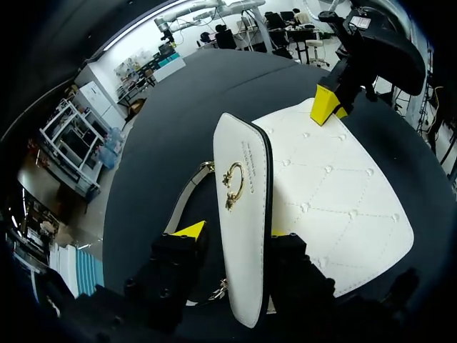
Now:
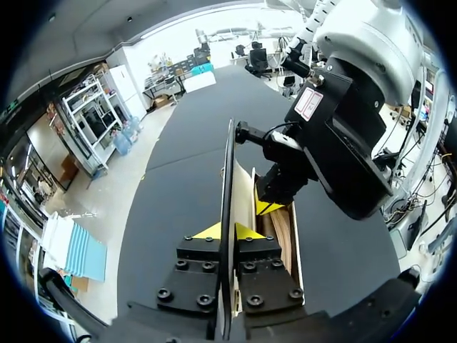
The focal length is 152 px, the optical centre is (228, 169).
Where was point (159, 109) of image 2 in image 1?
[137, 115]
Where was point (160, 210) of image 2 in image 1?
[136, 196]
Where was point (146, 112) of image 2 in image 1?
[125, 121]
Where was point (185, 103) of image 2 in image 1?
[157, 90]
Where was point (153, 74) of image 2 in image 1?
[124, 82]
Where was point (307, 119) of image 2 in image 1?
moved
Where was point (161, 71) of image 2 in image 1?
[130, 77]
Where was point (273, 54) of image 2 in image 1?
[239, 34]
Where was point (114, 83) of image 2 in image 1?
[87, 101]
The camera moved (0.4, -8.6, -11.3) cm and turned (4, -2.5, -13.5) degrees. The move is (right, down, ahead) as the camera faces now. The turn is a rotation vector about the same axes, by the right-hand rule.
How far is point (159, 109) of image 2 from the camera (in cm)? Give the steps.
Match in image 1: (137, 115)
Lens distortion: too large to triangulate
Depth by eye ≈ 426.9 cm
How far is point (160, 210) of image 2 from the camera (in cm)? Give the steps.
Match in image 1: (136, 196)
Lens distortion: too large to triangulate
Depth by eye ≈ 39.1 cm
